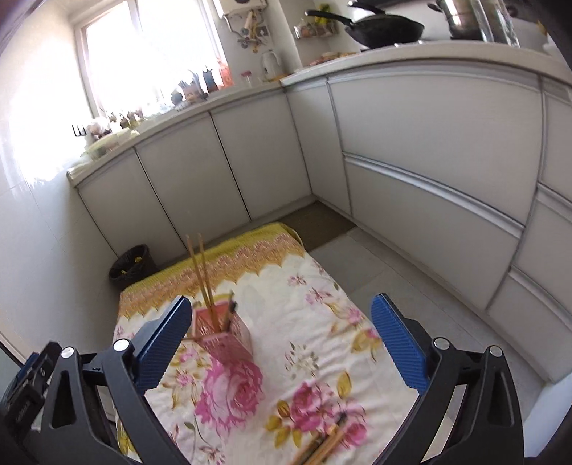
Estimate how far from the lens pixel (x=155, y=329) is. In inches, please. ~2.9 inches
Roughly how much farther back than pixel (x=165, y=334) is pixel (x=185, y=416) in inches? ~7.9 inches
Which is farther away in this picture, pixel (x=354, y=419) or pixel (x=465, y=294)? Pixel (x=465, y=294)
